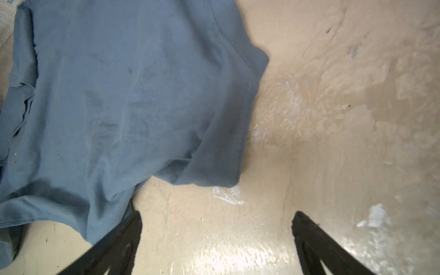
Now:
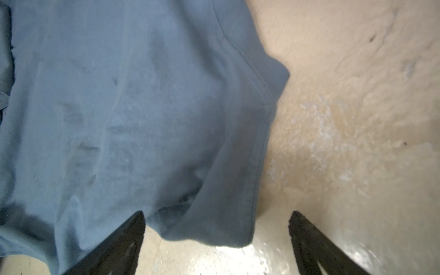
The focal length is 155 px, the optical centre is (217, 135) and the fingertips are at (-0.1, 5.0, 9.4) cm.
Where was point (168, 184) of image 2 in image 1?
[176, 143]
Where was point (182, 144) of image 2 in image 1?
[187, 114]
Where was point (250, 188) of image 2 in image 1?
[238, 142]
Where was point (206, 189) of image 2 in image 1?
[204, 144]
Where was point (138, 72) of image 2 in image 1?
[152, 60]
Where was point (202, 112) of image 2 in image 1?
[203, 90]
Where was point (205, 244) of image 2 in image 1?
[205, 186]
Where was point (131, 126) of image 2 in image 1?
[146, 102]
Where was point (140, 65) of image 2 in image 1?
[154, 54]
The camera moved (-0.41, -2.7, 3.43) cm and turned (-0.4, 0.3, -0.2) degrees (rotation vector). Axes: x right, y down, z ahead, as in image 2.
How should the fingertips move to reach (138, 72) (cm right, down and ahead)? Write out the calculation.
Match in image 1: (152, 60)
Lens distortion: small, but non-square pixels can throw off triangulation
Depth ≈ 12.9 cm
Right of the camera ≈ -6.6 cm
Down from the camera ≈ -4.9 cm
Offset = (right, down, depth) − fingertips = (-6.6, -4.9, 12.9) − (-0.1, 5.0, 9.4) = (-6.5, -9.9, 3.5) cm
Is that point where the fingertips would close? no
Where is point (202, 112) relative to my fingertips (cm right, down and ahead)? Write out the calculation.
Match in image 1: (203, 90)
Lens distortion: small
With the camera's turn undone = (203, 90) rotated by (0.4, -0.3, 0.2) degrees = (202, 89)
Parallax in y = 89 − 112 = -23 px
Pixels from centre = 89 − 135 = -46 px
Depth = (focal length × move down − pixels from centre × move ahead) ÷ parallax = (155 × (-2.7) − (-46) × 3.43) ÷ (-23) = (-418.5 − (-157.78)) ÷ (-23) = -260.72 ÷ (-23) = 11.3 cm
Right of the camera = (x − centre x) × depth ÷ focal length = (202 − 217) × 11.3 ÷ 155 = -1.1 cm
Down from the camera = (y − centre y) × depth ÷ focal length = (112 − 135) × 11.3 ÷ 155 = -1.7 cm
Offset = (right, down, depth) − fingertips = (-1.1, -1.7, 11.3) − (-0.1, 5.0, 9.4) = (-1.0, -6.7, 1.9) cm
Is that point where the fingertips would close? no
